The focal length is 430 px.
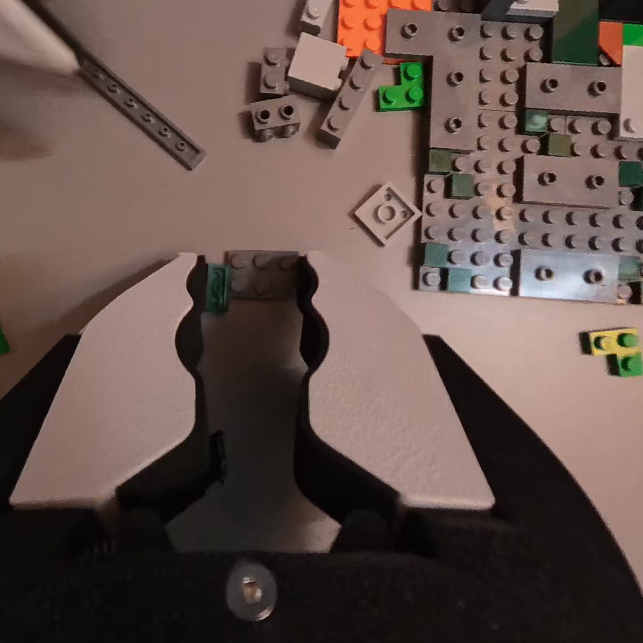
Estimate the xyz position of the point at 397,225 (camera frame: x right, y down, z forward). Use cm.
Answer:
(2.5, -3.4, 15.3)

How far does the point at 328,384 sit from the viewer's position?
0.084 metres

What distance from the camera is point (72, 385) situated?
0.249ft

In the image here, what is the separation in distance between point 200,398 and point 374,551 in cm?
3.7

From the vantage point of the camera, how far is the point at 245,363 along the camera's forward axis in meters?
0.148

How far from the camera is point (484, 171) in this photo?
15.5 cm

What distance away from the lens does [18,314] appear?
0.441 ft

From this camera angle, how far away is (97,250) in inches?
5.45

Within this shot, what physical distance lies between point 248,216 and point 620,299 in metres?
0.130

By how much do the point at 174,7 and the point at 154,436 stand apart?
0.152m

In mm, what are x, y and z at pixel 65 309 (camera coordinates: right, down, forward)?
(-89, -4, 137)

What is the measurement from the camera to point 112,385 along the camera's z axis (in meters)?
0.077

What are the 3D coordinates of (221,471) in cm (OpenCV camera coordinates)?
(-3.5, 5.0, 14.6)

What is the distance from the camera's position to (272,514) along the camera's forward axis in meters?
0.150

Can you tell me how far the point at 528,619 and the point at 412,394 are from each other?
0.119 feet

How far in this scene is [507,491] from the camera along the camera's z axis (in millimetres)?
72
